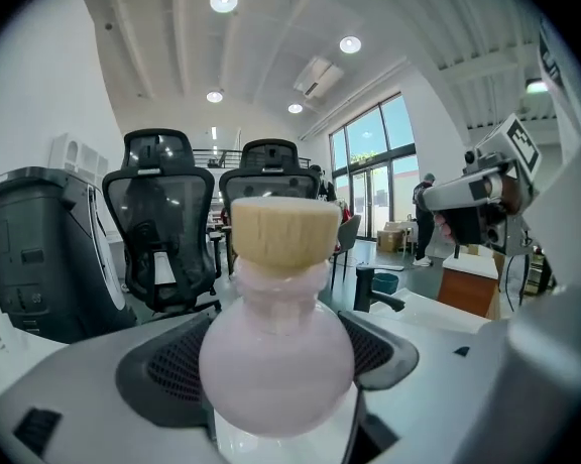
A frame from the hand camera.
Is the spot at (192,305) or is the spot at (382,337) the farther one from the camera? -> The spot at (192,305).
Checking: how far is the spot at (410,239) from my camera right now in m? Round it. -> 2.9 meters.
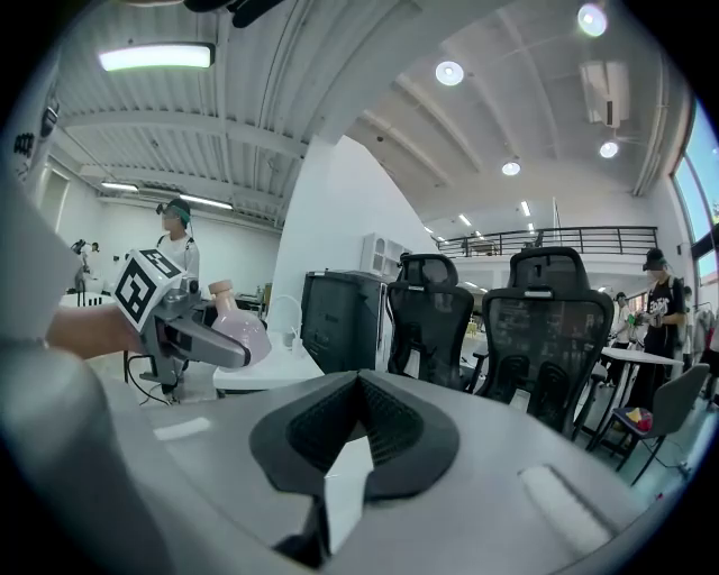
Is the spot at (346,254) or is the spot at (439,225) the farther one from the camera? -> The spot at (439,225).
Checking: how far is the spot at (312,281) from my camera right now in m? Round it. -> 1.3 meters.
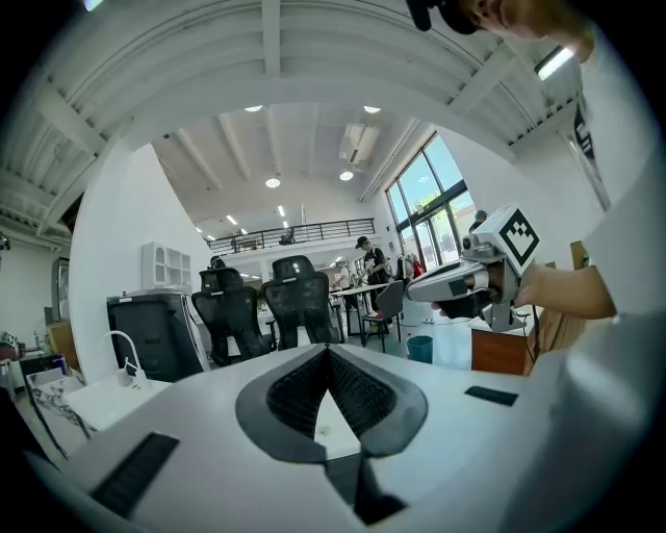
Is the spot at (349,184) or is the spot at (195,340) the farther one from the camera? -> The spot at (349,184).
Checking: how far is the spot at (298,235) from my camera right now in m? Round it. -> 6.2 meters.
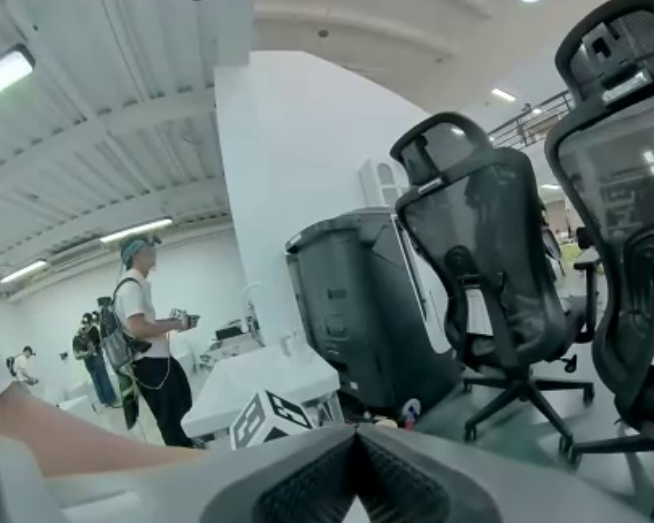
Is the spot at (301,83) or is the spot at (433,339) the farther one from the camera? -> The spot at (301,83).
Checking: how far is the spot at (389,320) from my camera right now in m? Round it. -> 1.0 meters.
